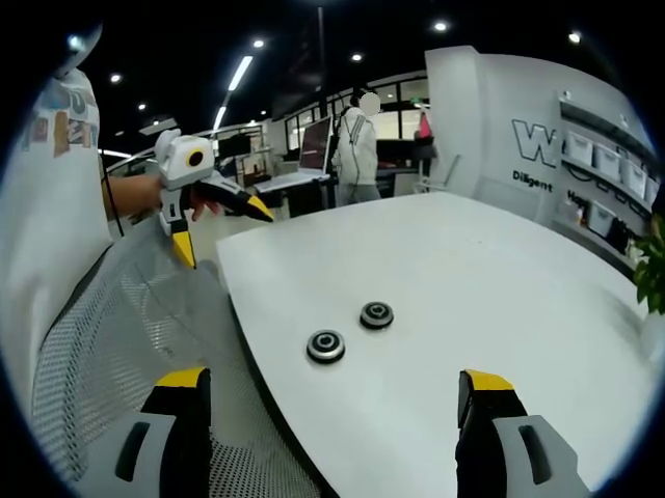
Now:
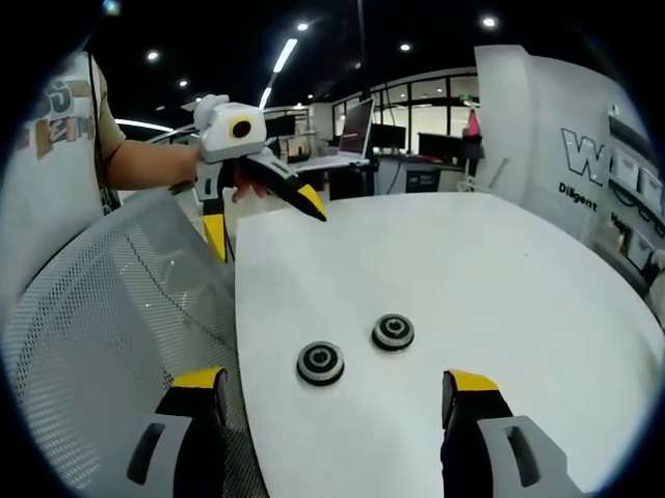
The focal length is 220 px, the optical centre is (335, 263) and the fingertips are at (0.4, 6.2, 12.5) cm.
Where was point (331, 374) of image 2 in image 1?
[336, 353]
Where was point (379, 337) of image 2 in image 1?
[366, 320]
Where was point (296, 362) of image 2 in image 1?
[306, 347]
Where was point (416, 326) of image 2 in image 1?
[394, 309]
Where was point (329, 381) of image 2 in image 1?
[335, 359]
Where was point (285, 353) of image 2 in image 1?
[293, 340]
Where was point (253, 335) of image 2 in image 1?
[260, 333]
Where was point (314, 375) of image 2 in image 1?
[322, 354]
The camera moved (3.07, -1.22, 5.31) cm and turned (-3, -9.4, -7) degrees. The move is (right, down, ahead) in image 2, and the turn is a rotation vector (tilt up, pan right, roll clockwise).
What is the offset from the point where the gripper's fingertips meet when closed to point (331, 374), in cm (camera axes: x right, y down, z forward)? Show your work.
In image 1: (336, 353)
Lens distortion: too large to triangulate
Estimated depth ≈ 17.3 cm
Right of the camera ≈ -0.3 cm
Down from the camera ≈ 9.6 cm
From the fingertips = (right, down, depth) − fingertips = (-0.3, 9.6, 17.3) − (0.4, 6.2, 12.5) = (-0.7, 3.4, 4.8) cm
If I closed now, would that point be between the fingertips? no
